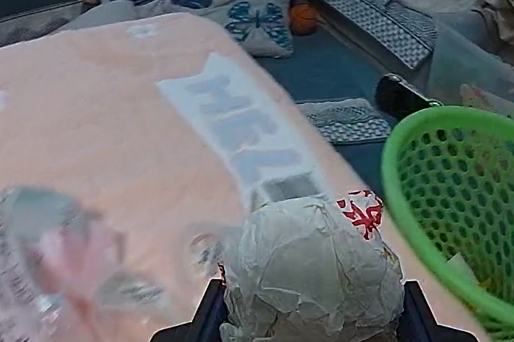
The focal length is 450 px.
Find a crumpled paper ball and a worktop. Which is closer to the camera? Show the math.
Crumpled paper ball: at (311, 302), depth: about 9.1 cm
Worktop: at (33, 163), depth: about 33.2 cm
Comparison: 9.1 < 33.2
Closer: crumpled paper ball
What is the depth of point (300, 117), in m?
0.437
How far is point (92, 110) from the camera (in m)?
0.394
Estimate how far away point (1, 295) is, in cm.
20.8
